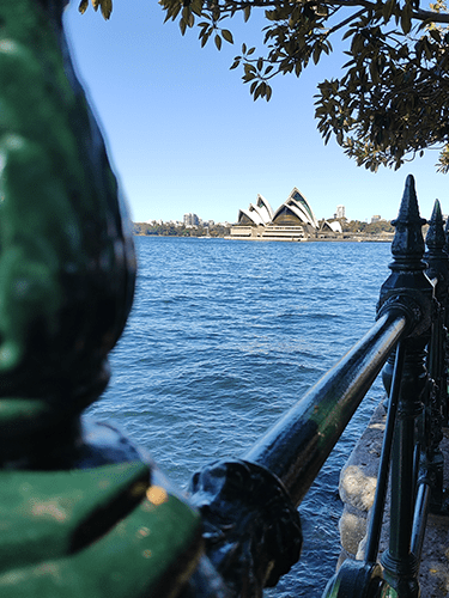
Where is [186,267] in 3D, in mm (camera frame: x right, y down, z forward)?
(-4501, -3741, 61133)

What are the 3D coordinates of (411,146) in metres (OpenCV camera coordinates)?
(2.45, -2.00, 6.71)

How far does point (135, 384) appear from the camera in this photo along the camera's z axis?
14.5m

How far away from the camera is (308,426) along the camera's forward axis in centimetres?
61

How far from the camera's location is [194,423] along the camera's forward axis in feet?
37.2

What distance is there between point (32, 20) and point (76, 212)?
0.31 ft

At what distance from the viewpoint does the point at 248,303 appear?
104 ft

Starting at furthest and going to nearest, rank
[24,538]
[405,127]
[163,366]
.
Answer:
[163,366], [405,127], [24,538]

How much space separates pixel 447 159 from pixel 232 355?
985 cm

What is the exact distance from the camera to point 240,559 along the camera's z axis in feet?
1.21

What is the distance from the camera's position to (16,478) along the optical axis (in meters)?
0.23

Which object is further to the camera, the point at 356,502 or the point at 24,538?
the point at 356,502

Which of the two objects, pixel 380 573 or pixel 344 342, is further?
pixel 344 342

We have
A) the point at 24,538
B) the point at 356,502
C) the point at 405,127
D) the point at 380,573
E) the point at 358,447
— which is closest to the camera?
the point at 24,538

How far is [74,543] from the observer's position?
22 cm

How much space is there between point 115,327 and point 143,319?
26063 millimetres

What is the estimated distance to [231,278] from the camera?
1898 inches

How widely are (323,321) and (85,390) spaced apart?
82.1 feet

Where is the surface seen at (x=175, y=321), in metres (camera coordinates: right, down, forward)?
(-2.37, 1.07, 25.20)

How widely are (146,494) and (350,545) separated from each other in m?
3.68

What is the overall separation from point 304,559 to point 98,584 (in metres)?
6.92

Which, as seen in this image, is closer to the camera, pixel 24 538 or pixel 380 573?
pixel 24 538

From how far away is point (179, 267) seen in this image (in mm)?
61220
